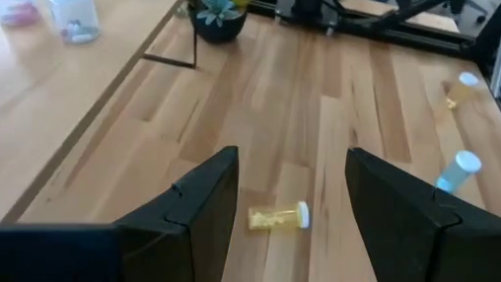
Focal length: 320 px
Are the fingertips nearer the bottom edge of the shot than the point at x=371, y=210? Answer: No.
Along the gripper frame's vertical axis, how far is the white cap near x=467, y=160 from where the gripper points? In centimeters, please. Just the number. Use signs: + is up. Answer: -13.3
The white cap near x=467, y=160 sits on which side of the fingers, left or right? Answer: right
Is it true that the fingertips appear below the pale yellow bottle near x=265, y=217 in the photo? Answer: No.
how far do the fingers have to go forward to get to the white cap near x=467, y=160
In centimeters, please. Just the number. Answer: 23.8
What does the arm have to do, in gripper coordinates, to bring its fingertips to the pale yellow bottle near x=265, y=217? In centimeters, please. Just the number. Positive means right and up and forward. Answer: [-1.5, -18.0, 19.5]
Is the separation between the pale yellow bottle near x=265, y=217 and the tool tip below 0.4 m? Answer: Yes.
